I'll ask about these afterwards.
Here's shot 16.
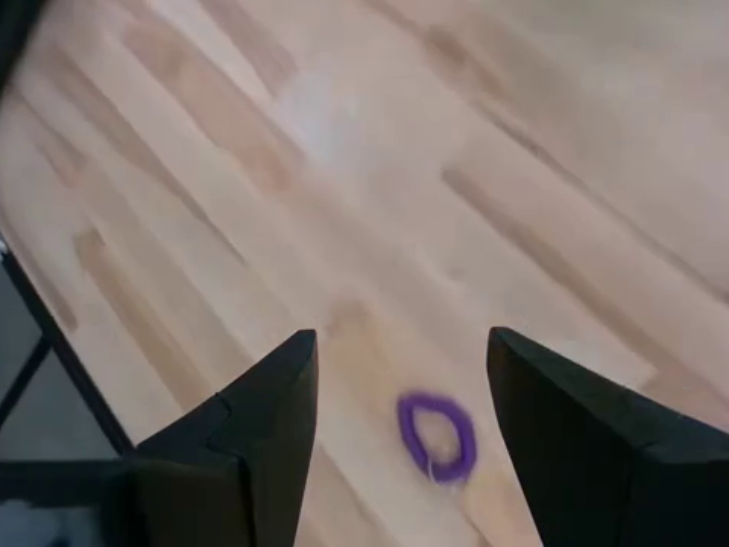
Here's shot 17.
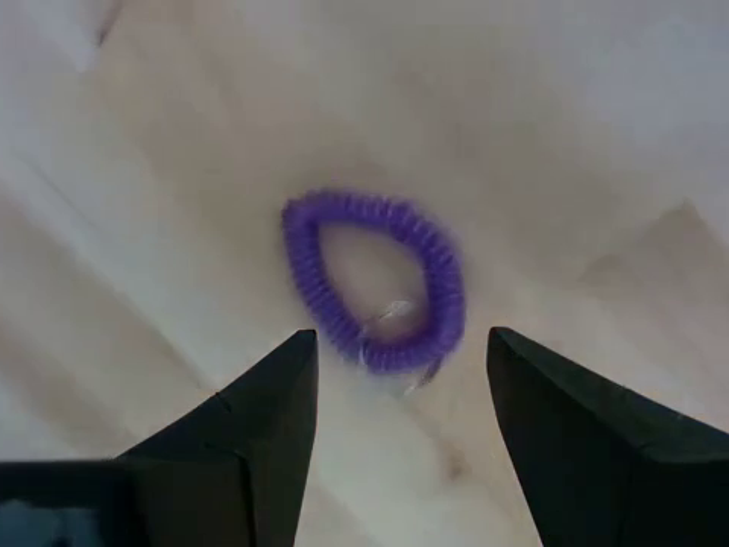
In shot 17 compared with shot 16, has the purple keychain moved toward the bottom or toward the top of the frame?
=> toward the top
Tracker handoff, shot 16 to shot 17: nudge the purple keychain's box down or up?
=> up
